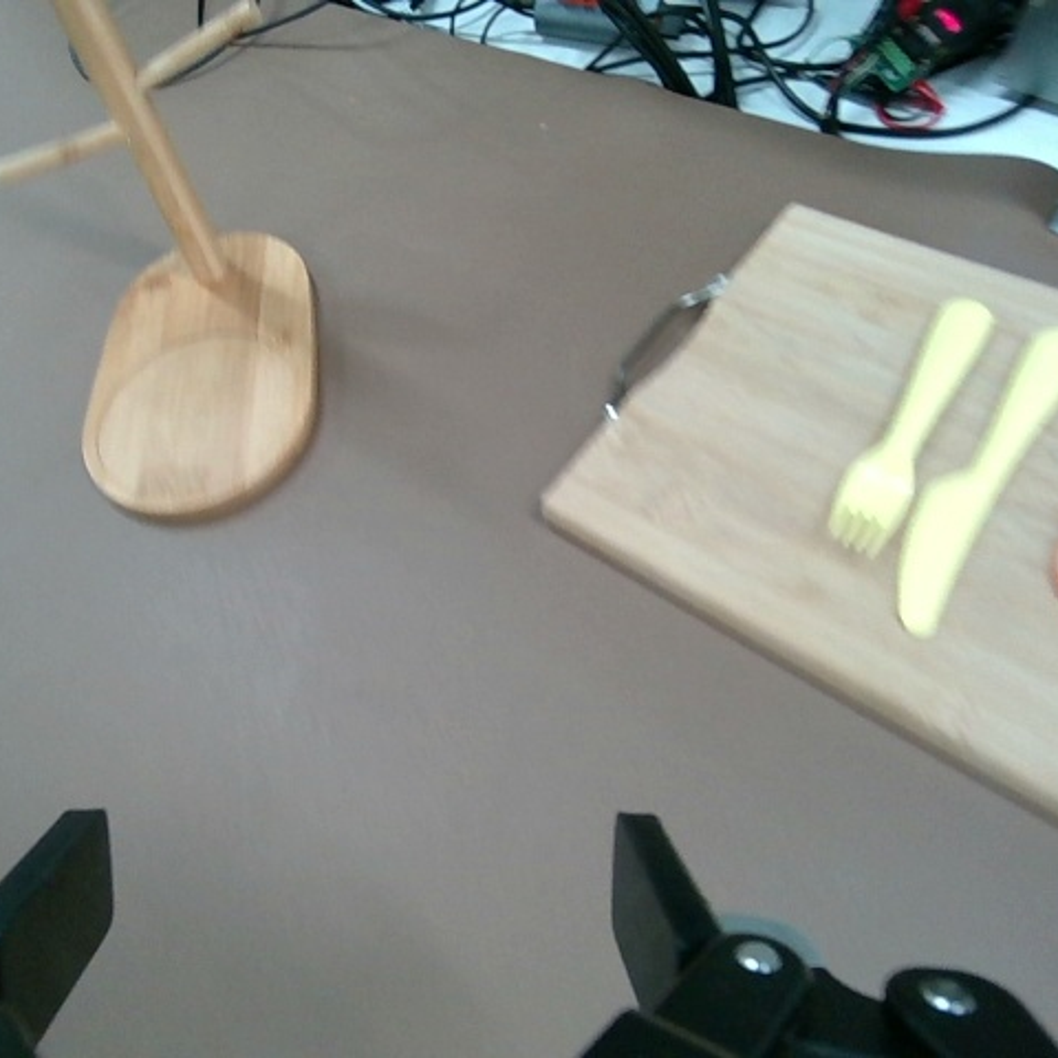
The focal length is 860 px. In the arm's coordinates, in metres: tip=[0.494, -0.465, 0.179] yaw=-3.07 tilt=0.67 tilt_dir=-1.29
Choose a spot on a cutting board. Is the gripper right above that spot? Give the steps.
Cutting board: at (704, 490)
Spot straight below the gripper: (478, 966)
Gap right in the image ≈ 0.118 m
Gap up in the image ≈ 0.191 m
Image right, in the arm's axes = (cos(yaw), sin(yaw)) = (cos(-3.07), sin(-3.07)) = (-0.997, -0.072)
Image up, in the arm's axes = (-sin(yaw), cos(yaw)) = (0.072, -0.997)
Move = gap right * image right + gap up * image up = 0.118 * (-0.997, -0.072) + 0.191 * (0.072, -0.997) = (-0.104, -0.199) m
Goal = tip + move = (0.494, -0.465) + (-0.104, -0.199) = (0.390, -0.664) m
Length of the move = sqrt((-0.104)^2 + (-0.199)^2) = 0.225 m
Lined up (within 0.02 m)? 0.225 >= 0.02, so no
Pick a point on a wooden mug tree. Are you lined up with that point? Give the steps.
Wooden mug tree: at (199, 419)
Spot straight below the gripper: (478, 966)
Gap right in the image ≈ -0.141 m
Gap up in the image ≈ 0.283 m
Image right, in the arm's axes = (cos(yaw), sin(yaw)) = (cos(-3.07), sin(-3.07)) = (-0.997, -0.072)
Image up, in the arm's axes = (-sin(yaw), cos(yaw)) = (0.072, -0.997)
Move = gap right * image right + gap up * image up = -0.141 * (-0.997, -0.072) + 0.283 * (0.072, -0.997) = (0.161, -0.272) m
Goal = tip + move = (0.494, -0.465) + (0.161, -0.272) = (0.655, -0.737) m
Length of the move = sqrt(0.161^2 + (-0.272)^2) = 0.316 m
Lined up (within 0.02 m)? 0.316 >= 0.02, so no
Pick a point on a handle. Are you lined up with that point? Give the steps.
Handle: at (959, 331)
Spot straight below the gripper: (478, 966)
Gap right in the image ≈ 0.247 m
Gap up in the image ≈ 0.258 m
Image right, in the arm's axes = (cos(yaw), sin(yaw)) = (cos(-3.07), sin(-3.07)) = (-0.997, -0.072)
Image up, in the arm's axes = (-sin(yaw), cos(yaw)) = (0.072, -0.997)
Move = gap right * image right + gap up * image up = 0.247 * (-0.997, -0.072) + 0.258 * (0.072, -0.997) = (-0.228, -0.275) m
Goal = tip + move = (0.494, -0.465) + (-0.228, -0.275) = (0.266, -0.740) m
Length of the move = sqrt((-0.228)^2 + (-0.275)^2) = 0.357 m
Lined up (within 0.02 m)? 0.357 >= 0.02, so no
